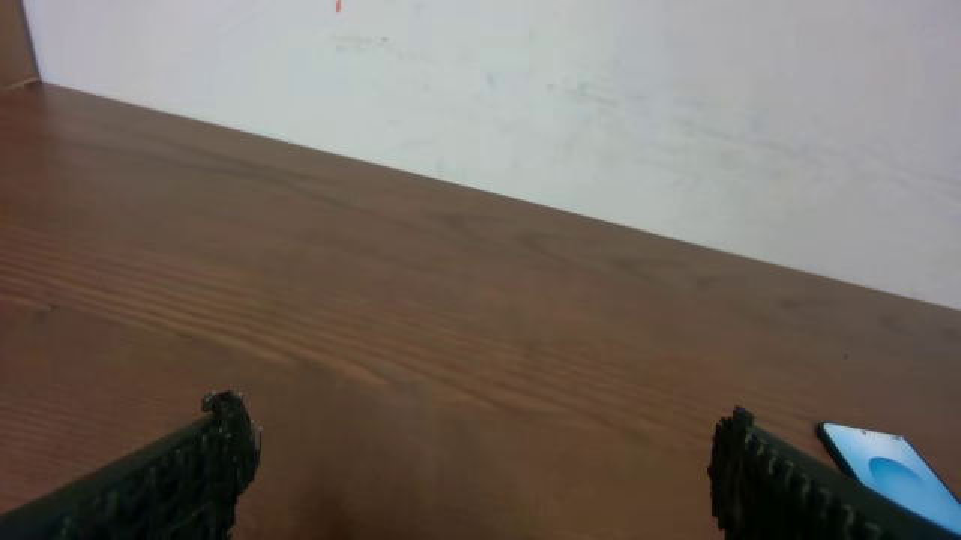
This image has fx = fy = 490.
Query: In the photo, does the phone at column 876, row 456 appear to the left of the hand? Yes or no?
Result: no
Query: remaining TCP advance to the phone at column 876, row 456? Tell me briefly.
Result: 0.189 m forward.
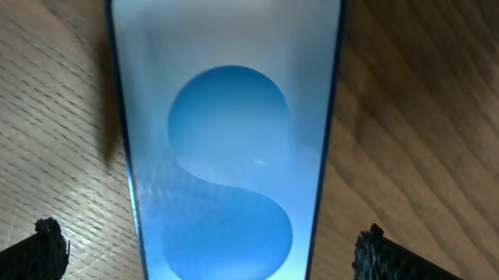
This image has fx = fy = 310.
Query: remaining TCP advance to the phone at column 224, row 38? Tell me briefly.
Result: 0.034 m forward.
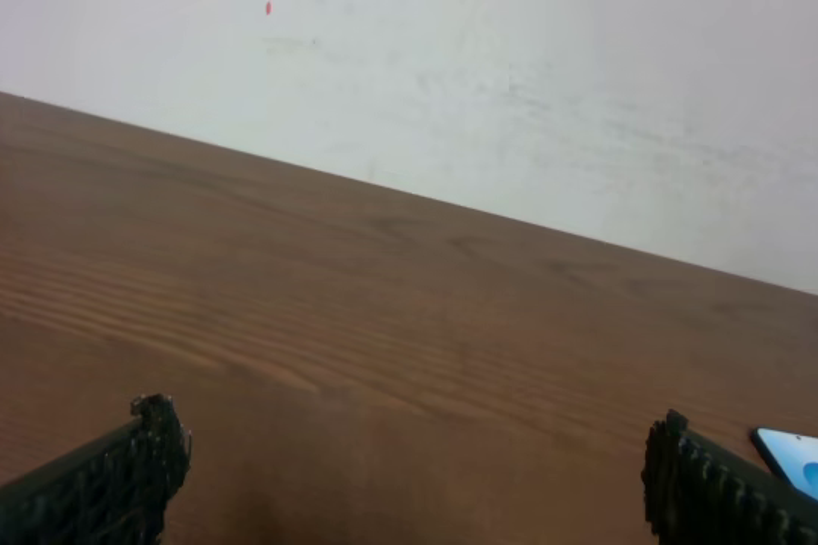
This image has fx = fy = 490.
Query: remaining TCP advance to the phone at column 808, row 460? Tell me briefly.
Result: 0.190 m forward.
